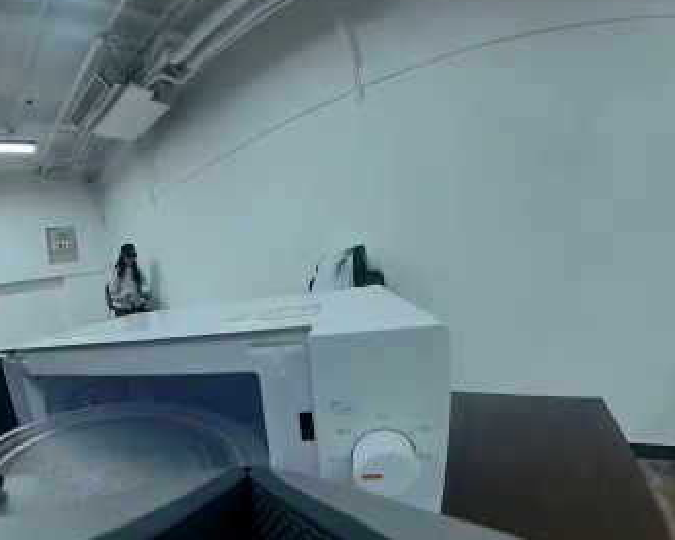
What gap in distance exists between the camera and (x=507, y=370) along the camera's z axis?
162.4 centimetres

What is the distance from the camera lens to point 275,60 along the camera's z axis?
2277 mm

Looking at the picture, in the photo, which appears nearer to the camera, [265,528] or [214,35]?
[265,528]

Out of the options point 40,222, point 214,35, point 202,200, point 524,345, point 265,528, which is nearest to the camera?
point 265,528

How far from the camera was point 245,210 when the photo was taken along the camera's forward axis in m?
2.542

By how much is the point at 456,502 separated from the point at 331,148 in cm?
210.4

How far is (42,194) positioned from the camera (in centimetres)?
339.6

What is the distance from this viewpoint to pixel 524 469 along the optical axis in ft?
1.193

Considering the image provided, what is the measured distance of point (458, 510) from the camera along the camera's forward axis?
30.1 centimetres

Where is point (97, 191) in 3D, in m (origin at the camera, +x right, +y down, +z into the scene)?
(-3.926, -1.496, 4.252)

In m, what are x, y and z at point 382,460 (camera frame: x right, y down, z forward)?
(0.030, 0.105, 0.158)

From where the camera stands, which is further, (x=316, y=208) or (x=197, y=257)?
(x=197, y=257)

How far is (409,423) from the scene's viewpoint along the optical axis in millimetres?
174

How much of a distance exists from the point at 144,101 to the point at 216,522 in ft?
11.627

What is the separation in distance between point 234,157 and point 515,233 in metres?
2.162

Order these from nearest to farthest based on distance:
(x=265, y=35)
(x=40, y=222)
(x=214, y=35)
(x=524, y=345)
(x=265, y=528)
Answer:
1. (x=265, y=528)
2. (x=524, y=345)
3. (x=214, y=35)
4. (x=265, y=35)
5. (x=40, y=222)

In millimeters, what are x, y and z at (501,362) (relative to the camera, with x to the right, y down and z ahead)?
(914, 469, 1640)

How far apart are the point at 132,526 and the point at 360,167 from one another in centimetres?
210.0

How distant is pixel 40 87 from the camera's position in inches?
84.12

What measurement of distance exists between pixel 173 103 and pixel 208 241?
1668mm

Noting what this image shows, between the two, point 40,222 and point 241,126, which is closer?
point 241,126

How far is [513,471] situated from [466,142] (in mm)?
1696

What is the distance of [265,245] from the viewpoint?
2.440 m
